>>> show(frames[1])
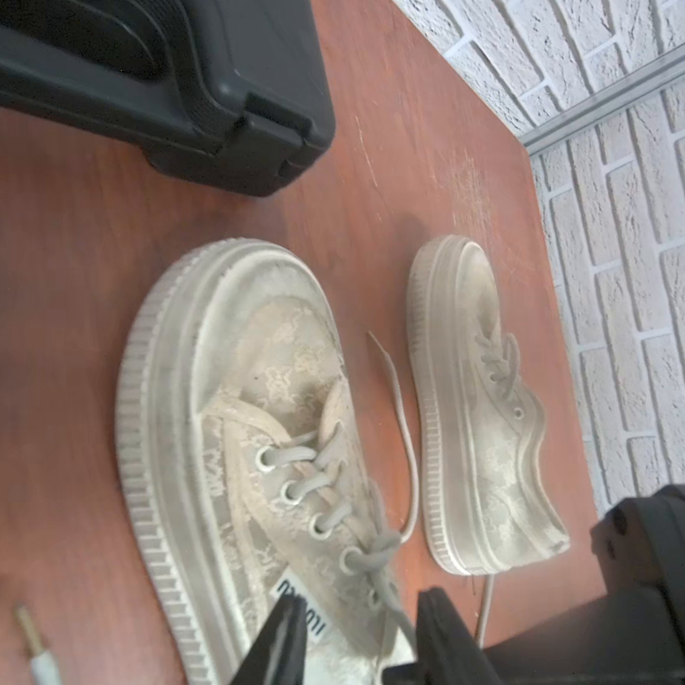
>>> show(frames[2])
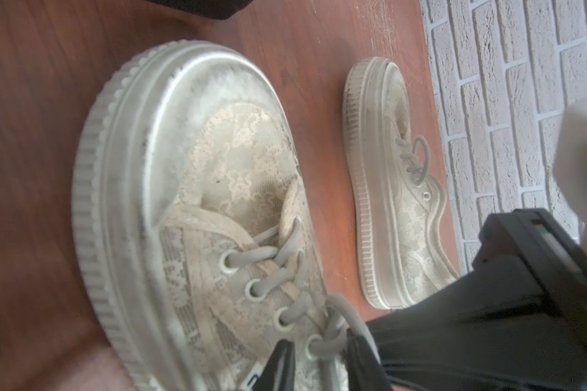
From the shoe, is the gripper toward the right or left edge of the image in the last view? left
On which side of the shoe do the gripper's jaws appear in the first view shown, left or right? left
